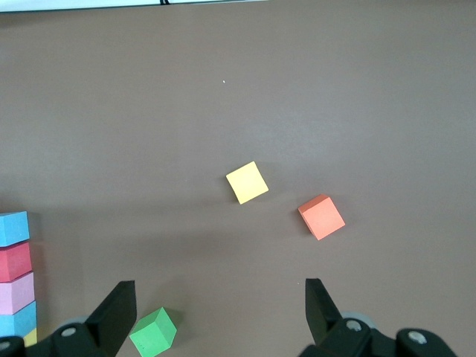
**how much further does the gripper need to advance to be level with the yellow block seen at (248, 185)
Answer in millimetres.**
Roughly 382mm ahead of the tips.

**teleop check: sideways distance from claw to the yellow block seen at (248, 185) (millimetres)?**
Around 31mm to the right.

